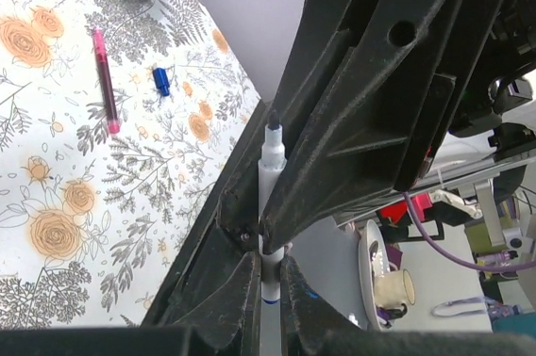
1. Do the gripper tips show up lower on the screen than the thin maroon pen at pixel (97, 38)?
Yes.
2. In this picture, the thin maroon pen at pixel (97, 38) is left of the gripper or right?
Left, I think.
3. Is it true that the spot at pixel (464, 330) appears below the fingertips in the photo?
Yes.
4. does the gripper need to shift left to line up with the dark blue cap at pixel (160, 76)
yes
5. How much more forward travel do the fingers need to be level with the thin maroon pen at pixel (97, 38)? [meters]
About 0.305 meters, forward only.
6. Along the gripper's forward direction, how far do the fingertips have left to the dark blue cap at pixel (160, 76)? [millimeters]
Roughly 334 millimeters.
